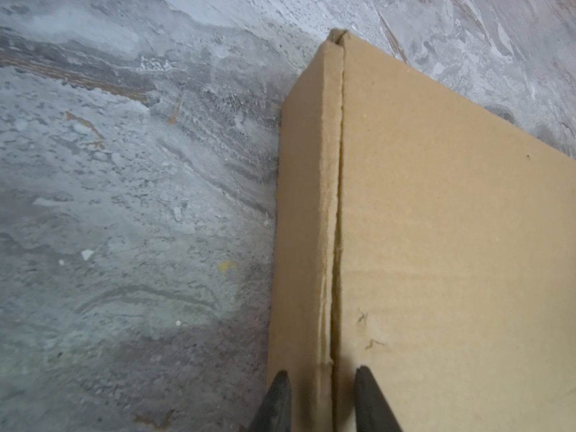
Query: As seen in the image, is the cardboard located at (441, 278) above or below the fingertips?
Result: above
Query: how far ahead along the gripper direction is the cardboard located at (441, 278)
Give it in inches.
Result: 1.6
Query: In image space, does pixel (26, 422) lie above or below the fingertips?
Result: below
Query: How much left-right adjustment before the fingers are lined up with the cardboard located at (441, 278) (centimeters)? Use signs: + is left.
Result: -5.6
